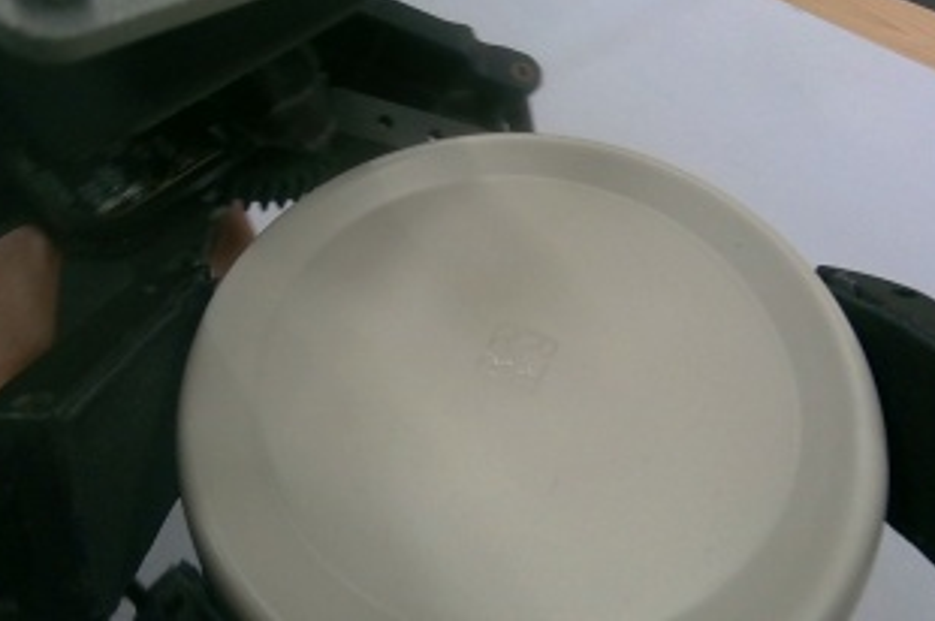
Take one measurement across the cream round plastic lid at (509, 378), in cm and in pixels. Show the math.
Physical span: about 7.3 cm
Opposite edges: (188, 378), (867, 378)
Span in pixels = 867 - 188 = 679 px
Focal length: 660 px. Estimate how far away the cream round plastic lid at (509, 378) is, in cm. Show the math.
Depth = focal length * physical span / span in pixels = 660 * 7.3 / 679 = 7.1 cm
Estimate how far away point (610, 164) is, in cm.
9.0
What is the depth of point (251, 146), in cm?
10.2
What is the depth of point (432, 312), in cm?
7.7
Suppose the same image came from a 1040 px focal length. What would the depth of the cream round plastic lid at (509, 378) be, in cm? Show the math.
Depth = focal length * physical span / span in pixels = 1040 * 7.3 / 679 = 11.2 cm
